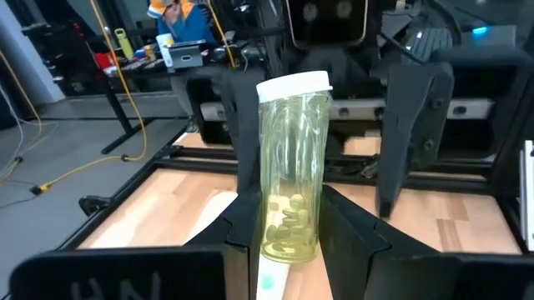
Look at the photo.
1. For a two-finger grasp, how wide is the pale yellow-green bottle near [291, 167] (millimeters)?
23 millimeters
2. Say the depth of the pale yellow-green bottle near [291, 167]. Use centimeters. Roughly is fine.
10 centimeters
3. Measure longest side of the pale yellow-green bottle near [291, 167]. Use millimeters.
66 millimeters
